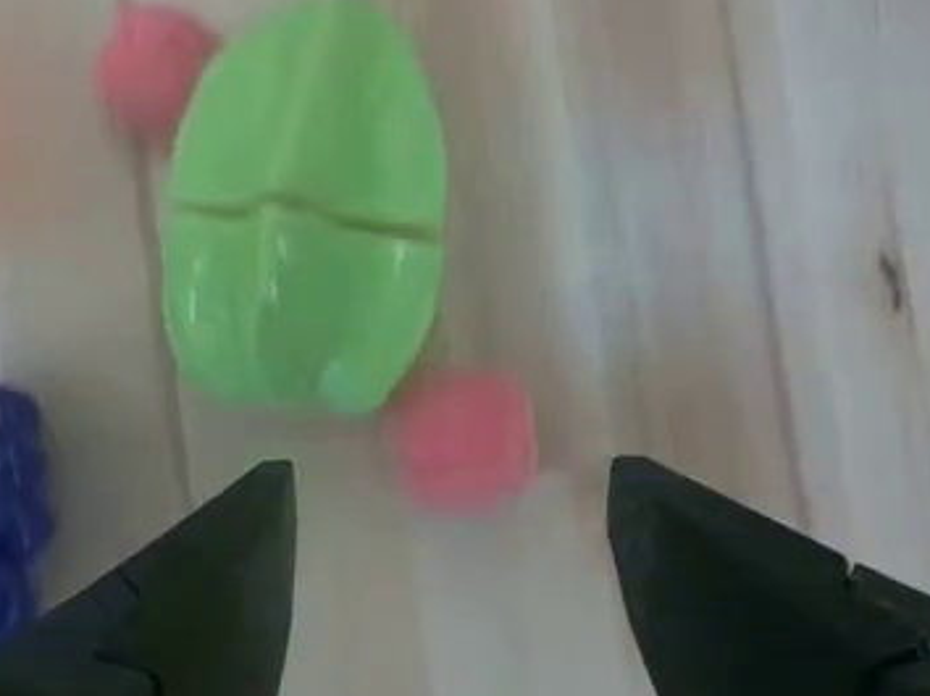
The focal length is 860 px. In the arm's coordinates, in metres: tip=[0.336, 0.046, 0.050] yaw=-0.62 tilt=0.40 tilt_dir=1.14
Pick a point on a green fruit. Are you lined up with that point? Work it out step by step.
Green fruit: pixel (303, 250)
Where the gripper would land: (453, 461)
Offset right in the picture ~ -0.024 m
Offset up in the picture ~ 0.035 m
Picture right, in the arm's axes = (cos(yaw), sin(yaw)) = (cos(-0.62), sin(-0.62)) = (0.814, -0.581)
Picture up, in the arm's axes = (-sin(yaw), cos(yaw)) = (0.581, 0.814)
Move = offset right * picture right + offset up * picture up = -0.024 * (0.814, -0.581) + 0.035 * (0.581, 0.814) = (0.001, 0.042) m
Target = tip + move = (0.336, 0.046) + (0.001, 0.042) = (0.337, 0.088) m
Distance to move = sqrt(0.001**2 + 0.042**2) = 0.042 m
Lined up (within 0.02 m)? 0.042 >= 0.02, so no
